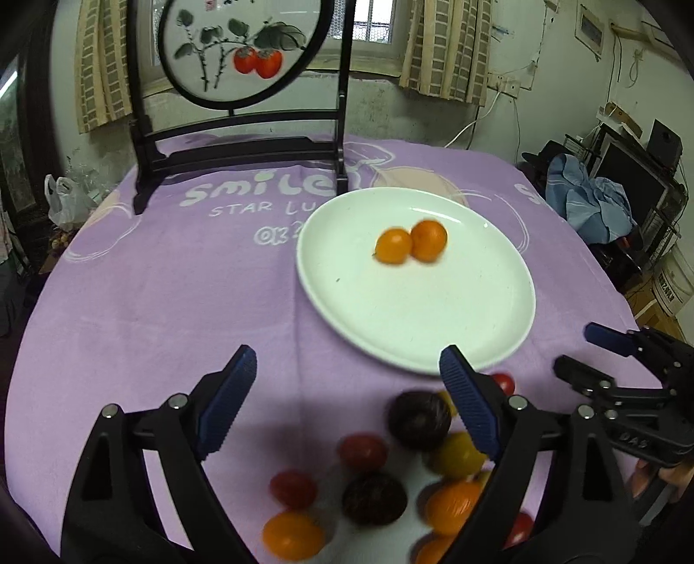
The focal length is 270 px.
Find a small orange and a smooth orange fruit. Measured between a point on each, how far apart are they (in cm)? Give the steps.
Small orange: at (394, 245), depth ≈ 26.5 cm
Smooth orange fruit: at (430, 237), depth ≈ 26.6 cm
Offset across the image ≈ 4.0 cm
Depth offset = 26.6 - 26.5 = 0.1 cm
Total distance = √(offset across the image² + depth offset²) = √(4.0² + 0.1²) = 4.0 cm
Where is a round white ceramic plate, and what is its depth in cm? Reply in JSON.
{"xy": [473, 300], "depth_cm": 25.7}
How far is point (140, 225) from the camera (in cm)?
29.8
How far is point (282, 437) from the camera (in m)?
0.160
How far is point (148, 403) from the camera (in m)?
0.155
